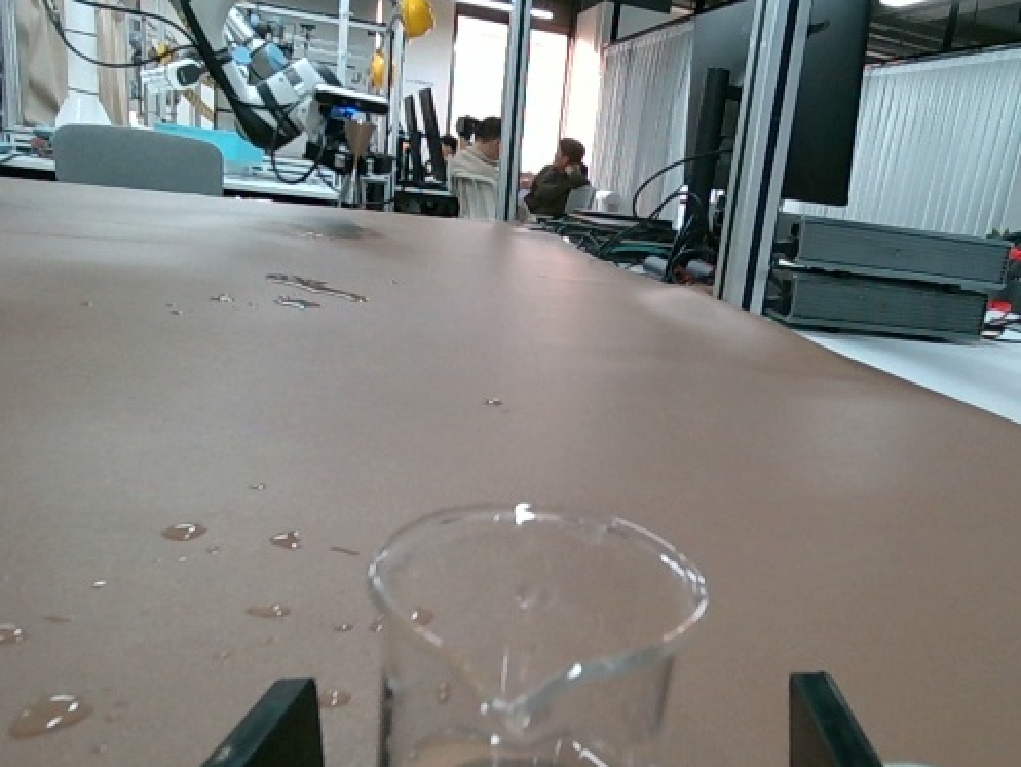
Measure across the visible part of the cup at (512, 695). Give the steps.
Physical size ≈ 6.6 cm
Edge pixels: (383, 695), (666, 695)
Apparent size = 666 − 383 = 283 px
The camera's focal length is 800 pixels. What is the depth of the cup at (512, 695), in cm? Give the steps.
Distance = focal length × physical size ÷ apparent size = 800 × 6.6 ÷ 283 = 18.7 cm
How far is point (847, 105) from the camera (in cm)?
110.6
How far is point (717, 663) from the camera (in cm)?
21.2
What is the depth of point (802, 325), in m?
0.892
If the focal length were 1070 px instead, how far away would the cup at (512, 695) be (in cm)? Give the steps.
Distance = focal length × physical size ÷ apparent size = 1070 × 6.6 ÷ 283 = 25.0 cm
